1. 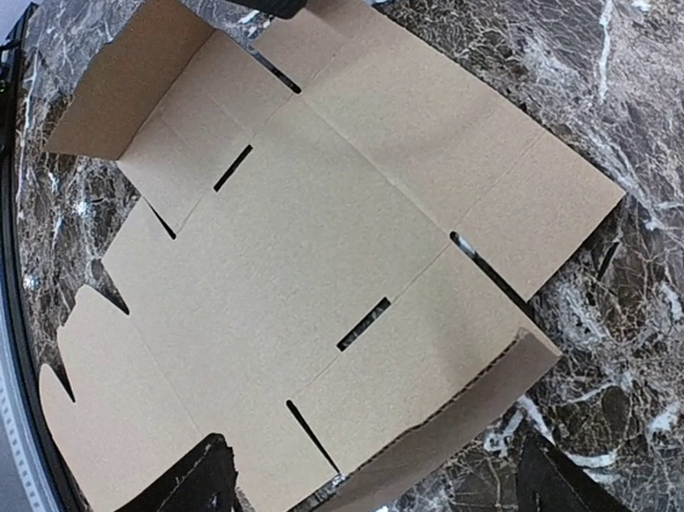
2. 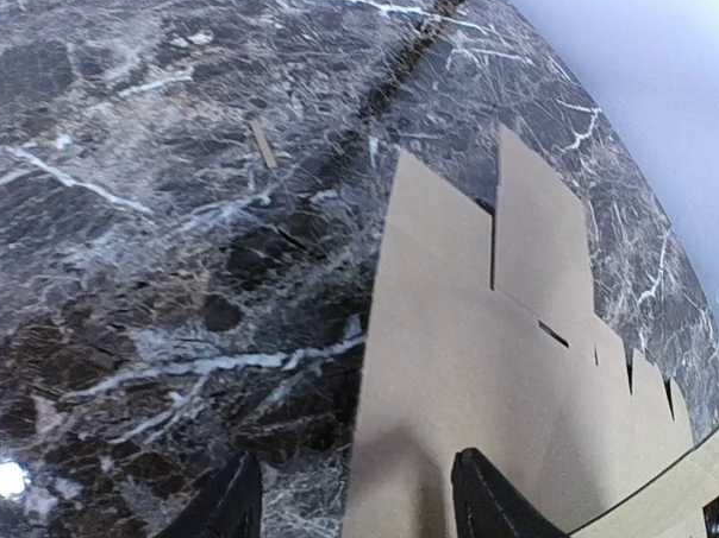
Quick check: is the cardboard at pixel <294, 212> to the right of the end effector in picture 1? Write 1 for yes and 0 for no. 0
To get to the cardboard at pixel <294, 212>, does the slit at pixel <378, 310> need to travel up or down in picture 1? up
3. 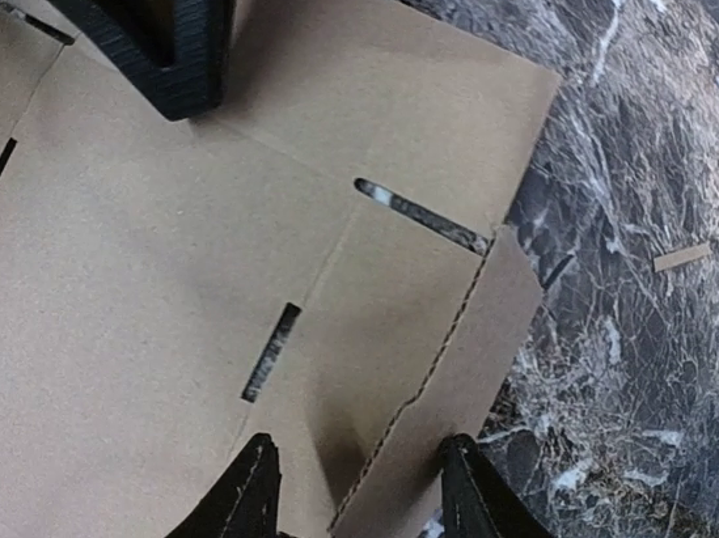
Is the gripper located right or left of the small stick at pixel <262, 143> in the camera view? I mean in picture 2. right
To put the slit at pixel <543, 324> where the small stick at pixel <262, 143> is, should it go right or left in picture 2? left
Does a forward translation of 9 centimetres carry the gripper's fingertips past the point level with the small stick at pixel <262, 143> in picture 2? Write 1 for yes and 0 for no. 0
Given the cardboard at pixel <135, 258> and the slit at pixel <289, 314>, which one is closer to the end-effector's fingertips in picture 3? the slit
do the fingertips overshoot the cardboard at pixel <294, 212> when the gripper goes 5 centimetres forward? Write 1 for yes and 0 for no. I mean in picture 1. 0
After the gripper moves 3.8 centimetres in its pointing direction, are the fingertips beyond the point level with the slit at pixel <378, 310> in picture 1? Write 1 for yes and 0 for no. 0
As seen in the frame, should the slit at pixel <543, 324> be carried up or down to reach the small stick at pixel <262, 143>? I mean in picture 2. up
